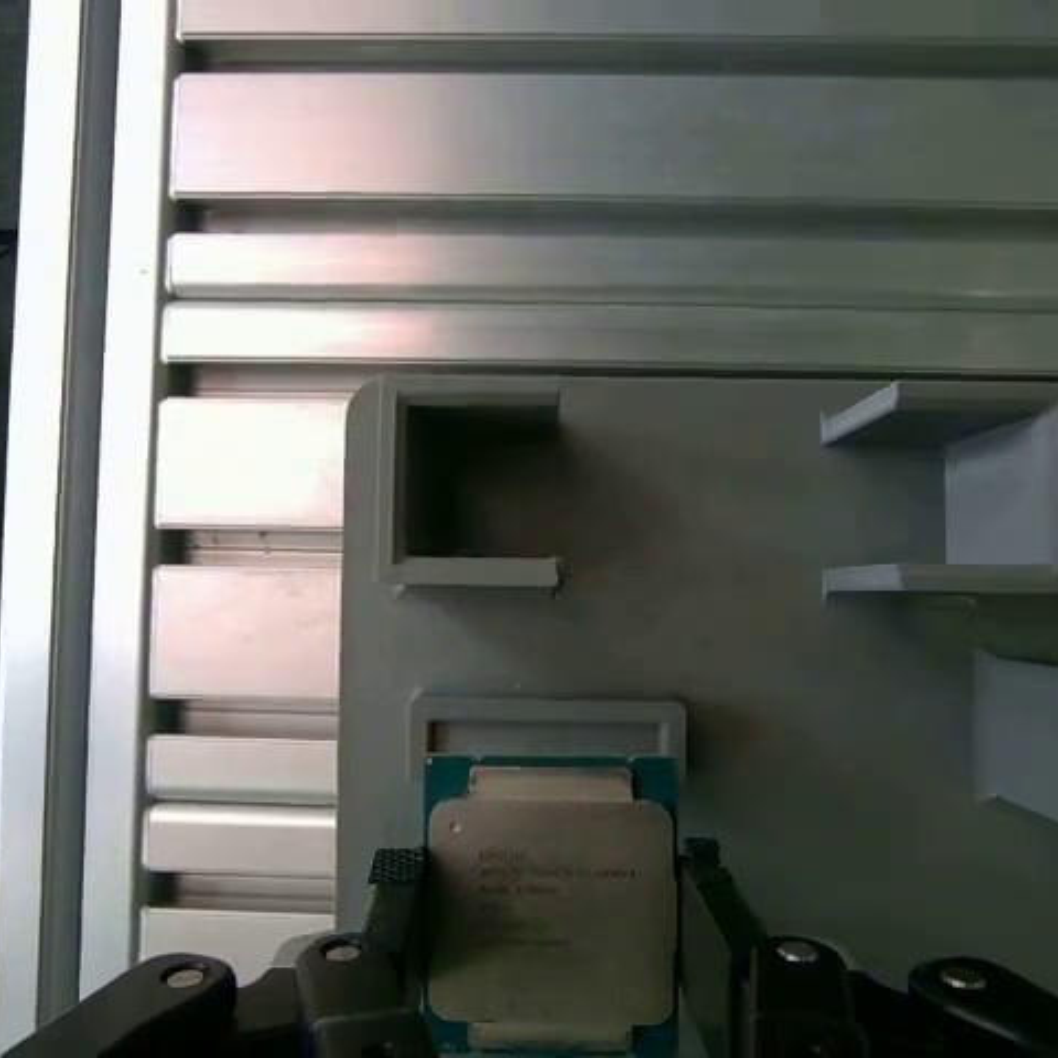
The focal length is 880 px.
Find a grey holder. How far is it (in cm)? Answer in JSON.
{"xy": [1003, 446], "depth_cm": 17.2}
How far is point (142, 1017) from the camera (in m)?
0.095
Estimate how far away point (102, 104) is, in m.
0.213
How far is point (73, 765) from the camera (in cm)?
20.6
